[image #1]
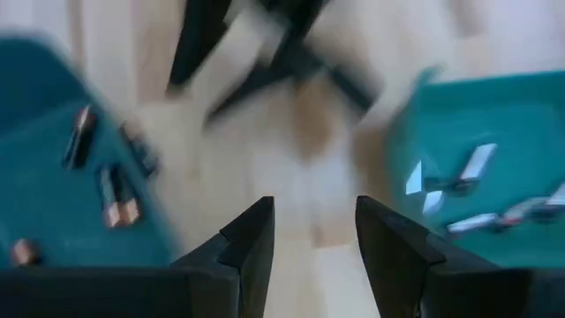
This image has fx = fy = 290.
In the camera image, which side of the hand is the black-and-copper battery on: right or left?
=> Left
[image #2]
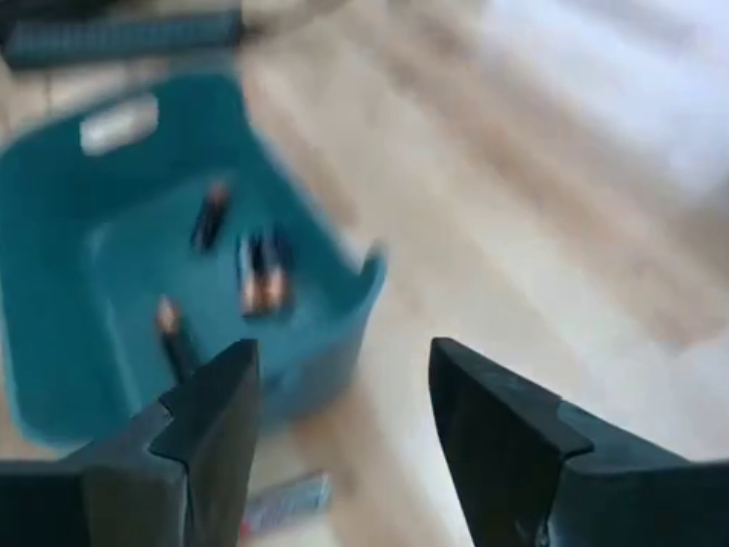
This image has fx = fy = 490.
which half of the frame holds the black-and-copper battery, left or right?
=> Left
